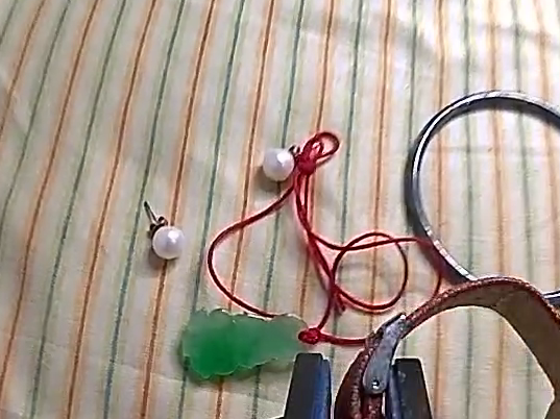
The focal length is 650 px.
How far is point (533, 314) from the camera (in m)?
0.13
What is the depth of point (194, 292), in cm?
16.0
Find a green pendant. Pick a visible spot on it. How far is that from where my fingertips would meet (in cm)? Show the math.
Where the fingertips would meet: at (350, 379), depth ≈ 13.1 cm
Green pendant: at (220, 343), depth ≈ 15.5 cm
Forward = object depth - fingertip depth = 15.5 - 13.1 = 2.4 cm
Right of the fingertips ≈ -3.2 cm
Down from the fingertips ≈ -0.2 cm
Distance = √(forward² + right² + down²) = √(2.4² + (-3.2)² + (-0.2)²) = 4.0 cm
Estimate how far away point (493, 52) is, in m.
0.21
